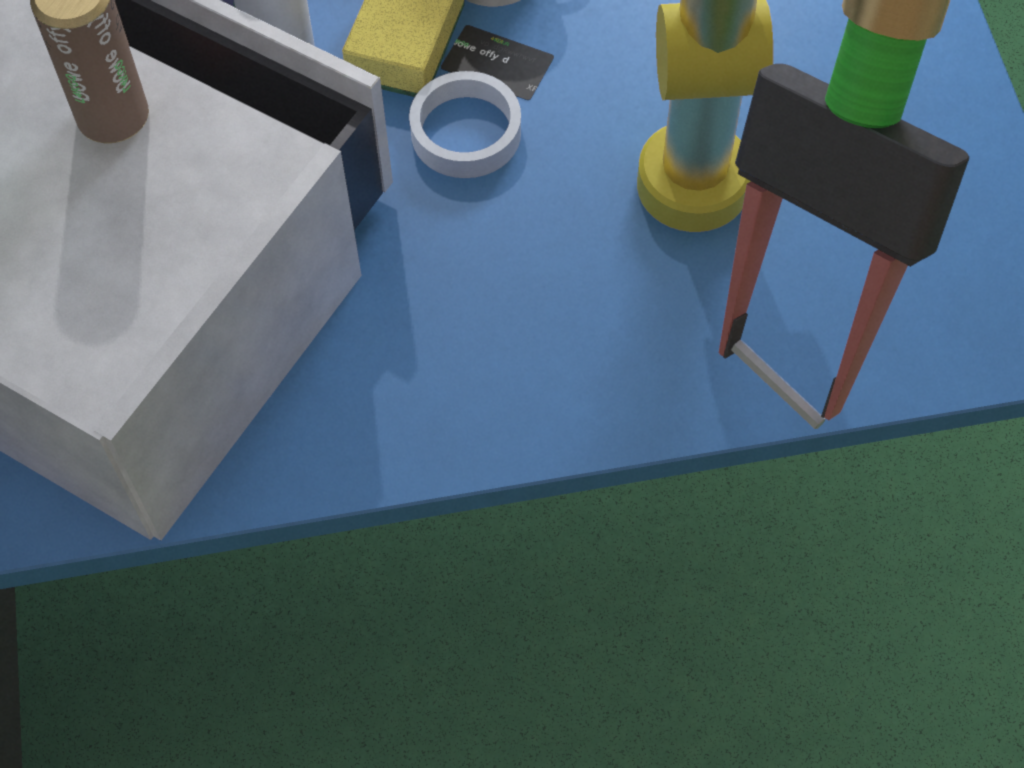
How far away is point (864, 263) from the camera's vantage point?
1346 millimetres

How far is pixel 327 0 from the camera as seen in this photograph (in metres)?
1.481

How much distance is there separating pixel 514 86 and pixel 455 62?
0.058 m

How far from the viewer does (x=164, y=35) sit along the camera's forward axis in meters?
1.336

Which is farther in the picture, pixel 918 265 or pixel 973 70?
pixel 973 70

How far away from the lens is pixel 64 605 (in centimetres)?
221.8

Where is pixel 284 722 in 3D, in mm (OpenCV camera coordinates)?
(-293, 436, 2140)

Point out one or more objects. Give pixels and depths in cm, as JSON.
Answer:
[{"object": "card", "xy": [499, 60], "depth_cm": 144.6}, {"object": "can", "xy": [93, 66], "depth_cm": 112.3}]

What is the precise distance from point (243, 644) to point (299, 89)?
1085 millimetres

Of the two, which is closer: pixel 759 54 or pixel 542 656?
pixel 759 54

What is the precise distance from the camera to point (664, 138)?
1363mm

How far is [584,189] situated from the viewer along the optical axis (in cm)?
138.2

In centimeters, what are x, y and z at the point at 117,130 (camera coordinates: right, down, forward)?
(-28.1, -18.1, 118.6)

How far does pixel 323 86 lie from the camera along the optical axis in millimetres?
1277

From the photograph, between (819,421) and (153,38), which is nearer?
(819,421)

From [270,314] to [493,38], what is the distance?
0.382m

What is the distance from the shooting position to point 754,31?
1.192 meters

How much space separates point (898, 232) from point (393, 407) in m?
0.485
